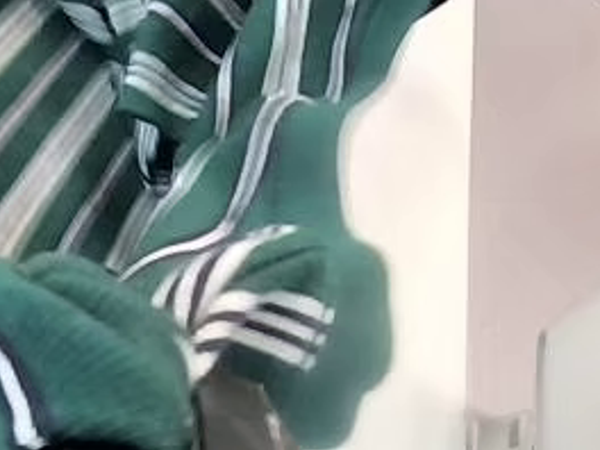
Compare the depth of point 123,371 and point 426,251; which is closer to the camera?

point 123,371

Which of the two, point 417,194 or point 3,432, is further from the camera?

point 417,194

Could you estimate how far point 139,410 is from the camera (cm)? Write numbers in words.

seven centimetres

